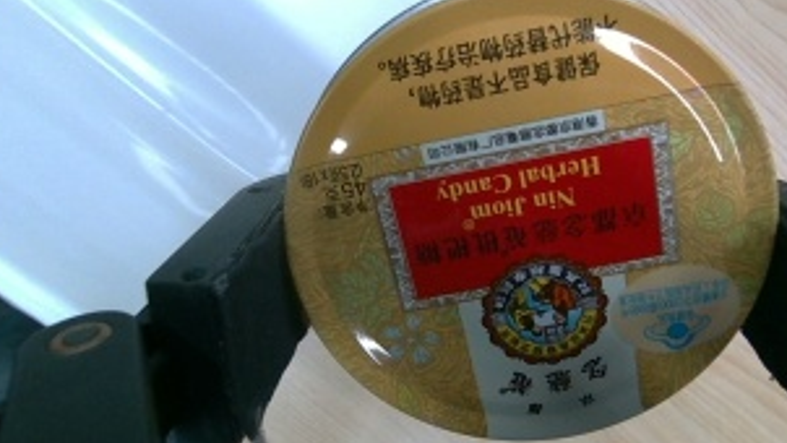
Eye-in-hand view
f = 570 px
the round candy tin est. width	6.8 cm
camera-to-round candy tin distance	7.7 cm
